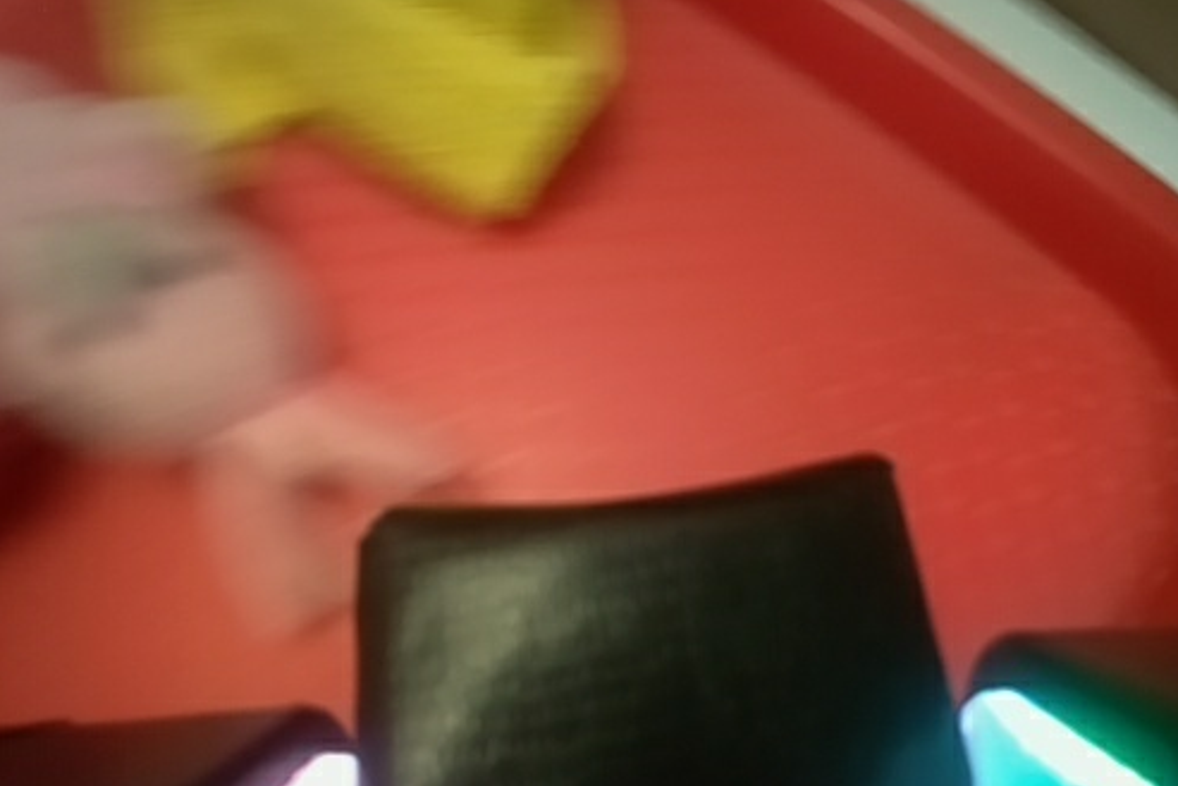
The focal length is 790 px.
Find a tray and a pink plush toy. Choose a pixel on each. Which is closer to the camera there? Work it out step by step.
Tray: at (825, 237), depth ≈ 15.4 cm
Pink plush toy: at (113, 309), depth ≈ 10.8 cm
Compare the depths: 10.8 < 15.4
Answer: pink plush toy
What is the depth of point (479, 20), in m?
0.130
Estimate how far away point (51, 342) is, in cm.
11.0
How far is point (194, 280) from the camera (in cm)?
11.2
